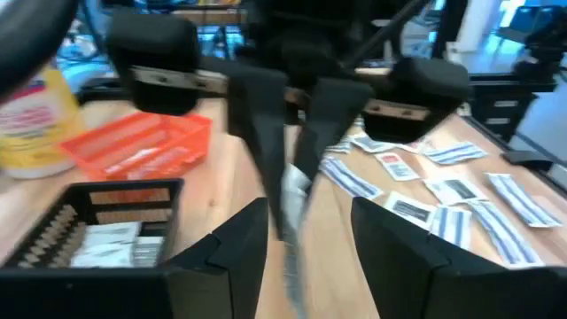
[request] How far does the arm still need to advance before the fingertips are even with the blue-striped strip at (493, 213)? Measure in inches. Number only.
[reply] 7.3
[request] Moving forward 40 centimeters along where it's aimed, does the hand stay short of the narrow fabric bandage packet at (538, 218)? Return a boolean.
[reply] False
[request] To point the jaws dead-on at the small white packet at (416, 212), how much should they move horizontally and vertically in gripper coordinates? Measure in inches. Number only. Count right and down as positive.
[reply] (5.4, 4.3)
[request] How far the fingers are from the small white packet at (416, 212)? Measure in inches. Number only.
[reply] 10.1
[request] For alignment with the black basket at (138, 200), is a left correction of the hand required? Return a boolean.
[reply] True
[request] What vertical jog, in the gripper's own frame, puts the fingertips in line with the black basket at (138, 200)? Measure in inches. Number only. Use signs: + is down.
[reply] 3.2
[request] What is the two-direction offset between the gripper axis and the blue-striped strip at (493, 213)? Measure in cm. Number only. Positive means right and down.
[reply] (22.3, 10.7)
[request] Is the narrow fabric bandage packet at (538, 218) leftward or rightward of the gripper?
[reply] right
